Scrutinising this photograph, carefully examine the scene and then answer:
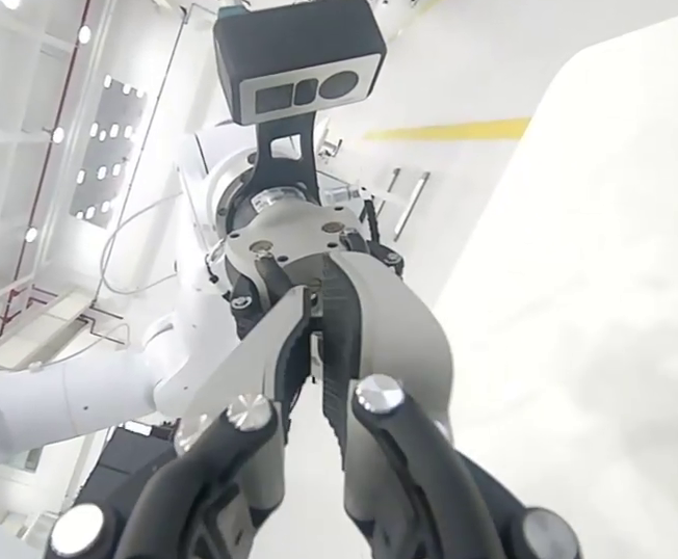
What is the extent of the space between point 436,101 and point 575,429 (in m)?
3.444

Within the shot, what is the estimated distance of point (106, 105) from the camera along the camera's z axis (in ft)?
27.440

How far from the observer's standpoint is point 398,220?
3.229 meters

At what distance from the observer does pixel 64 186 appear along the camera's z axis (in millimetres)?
8706

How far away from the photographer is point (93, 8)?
25.965ft

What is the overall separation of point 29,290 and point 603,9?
415.16 inches

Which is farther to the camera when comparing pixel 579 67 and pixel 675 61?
pixel 579 67

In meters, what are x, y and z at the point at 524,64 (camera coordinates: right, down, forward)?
(0.922, -1.076, 2.388)

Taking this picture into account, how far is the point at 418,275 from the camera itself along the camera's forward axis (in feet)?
8.534

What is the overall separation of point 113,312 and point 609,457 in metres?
10.138

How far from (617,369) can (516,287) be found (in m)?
0.181

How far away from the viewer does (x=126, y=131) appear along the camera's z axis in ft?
27.987

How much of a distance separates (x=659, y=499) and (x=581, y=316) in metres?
0.172

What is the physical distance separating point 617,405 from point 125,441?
21.005 feet

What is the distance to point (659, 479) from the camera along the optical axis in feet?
1.086

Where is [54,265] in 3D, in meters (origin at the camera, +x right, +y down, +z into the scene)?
(-5.862, -0.281, 9.134)

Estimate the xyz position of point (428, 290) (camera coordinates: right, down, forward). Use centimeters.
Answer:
(45.5, 5.9, 243.8)

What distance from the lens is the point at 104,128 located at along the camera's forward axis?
8485 mm

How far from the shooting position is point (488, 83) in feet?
8.985
